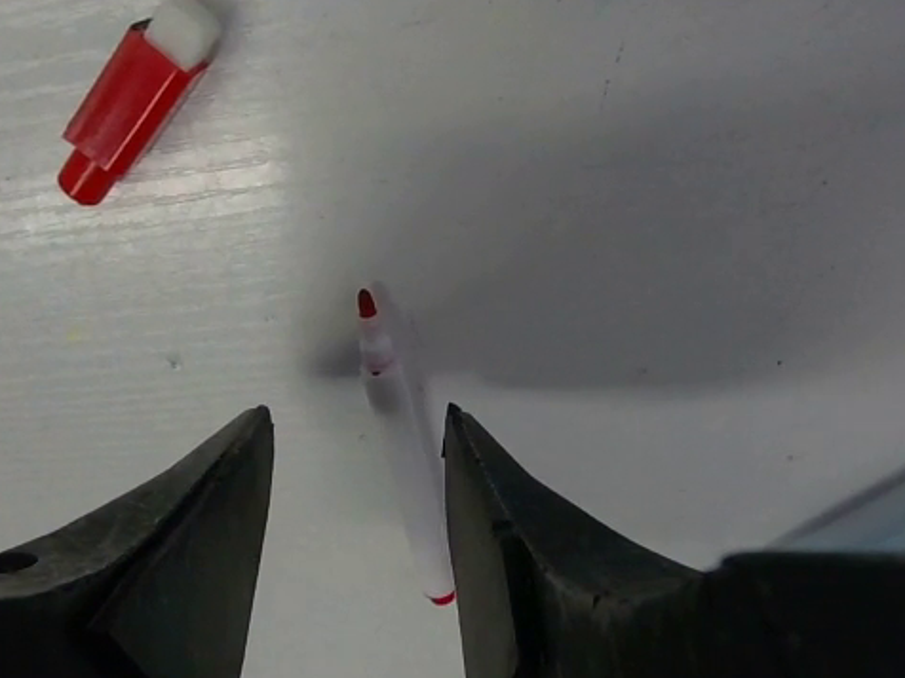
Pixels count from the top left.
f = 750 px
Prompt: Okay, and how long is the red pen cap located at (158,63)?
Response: about 4.1 centimeters

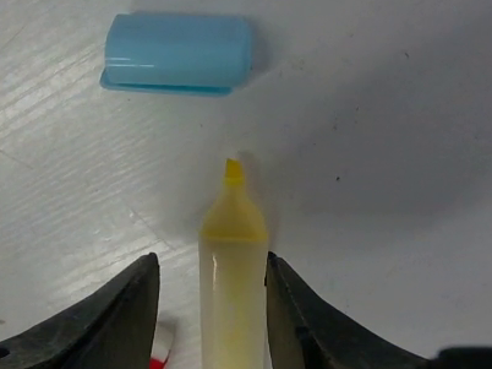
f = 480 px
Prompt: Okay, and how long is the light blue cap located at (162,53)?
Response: about 4.0 centimeters

